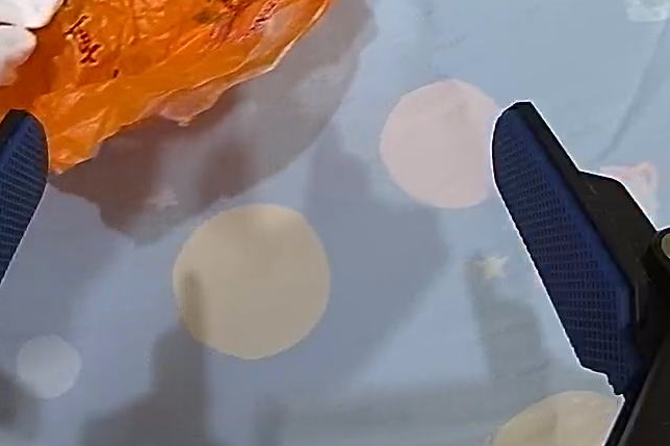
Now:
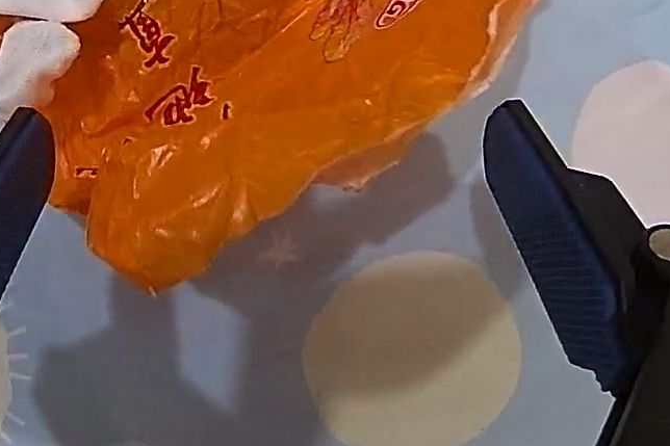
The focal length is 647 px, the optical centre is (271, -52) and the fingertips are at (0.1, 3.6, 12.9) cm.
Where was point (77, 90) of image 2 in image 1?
[33, 76]
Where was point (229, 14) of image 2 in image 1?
[142, 33]
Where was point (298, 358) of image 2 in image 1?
[169, 278]
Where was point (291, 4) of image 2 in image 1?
[188, 30]
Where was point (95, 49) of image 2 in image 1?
[47, 48]
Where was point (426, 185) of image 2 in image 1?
[270, 159]
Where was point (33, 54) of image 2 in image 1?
[5, 46]
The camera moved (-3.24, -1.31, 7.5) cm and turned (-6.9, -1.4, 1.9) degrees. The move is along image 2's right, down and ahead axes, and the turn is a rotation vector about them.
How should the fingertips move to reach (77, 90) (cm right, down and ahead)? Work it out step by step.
Same point in image 1: (33, 76)
Lens distortion: noticeable, but triangulation still works here
Without the rotation = (33, 76) rotated by (6.9, 1.4, -1.9) degrees = (58, 3)
Parallax in y = 3 - 90 = -87 px
Pixels from centre = 3 - (-52) = 55 px
Depth = (focal length * move down - pixels from centre * move ahead) / parallax = (647 * (-1.31) - 55 * 7.5) / (-87) = (-847.57 - 412.5) / (-87) = -1260.07 / (-87) = 14.5 cm
Right of the camera ≈ -4.6 cm
Down from the camera ≈ 3.4 cm
From the fingertips = (right, down, depth) - fingertips = (-4.6, 3.4, 14.5) - (0.1, 3.6, 12.9) = (-4.7, -0.2, 1.6) cm
Between the fingers? no
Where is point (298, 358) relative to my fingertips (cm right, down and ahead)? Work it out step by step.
Same point in image 1: (169, 278)
Lens distortion: too large to triangulate
Estimated depth ≈ 13.4 cm
Right of the camera ≈ 0.6 cm
Down from the camera ≈ 10.0 cm
From the fingertips = (right, down, depth) - fingertips = (0.6, 10.0, 13.4) - (0.1, 3.6, 12.9) = (0.5, 6.4, 0.5) cm
Between the fingers? no
